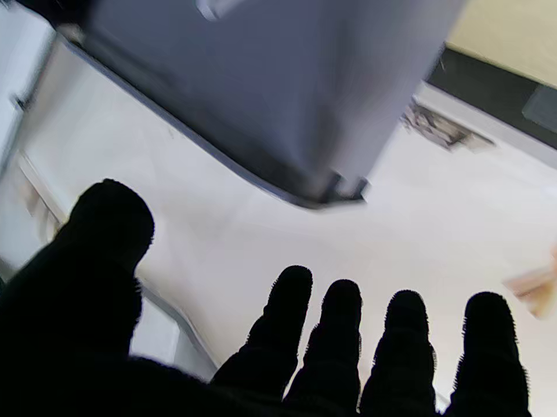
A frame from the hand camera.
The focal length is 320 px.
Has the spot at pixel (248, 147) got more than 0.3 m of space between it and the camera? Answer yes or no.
no
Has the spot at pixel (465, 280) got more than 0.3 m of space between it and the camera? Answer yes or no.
yes
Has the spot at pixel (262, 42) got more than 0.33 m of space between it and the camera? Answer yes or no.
no
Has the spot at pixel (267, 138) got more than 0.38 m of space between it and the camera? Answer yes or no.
no
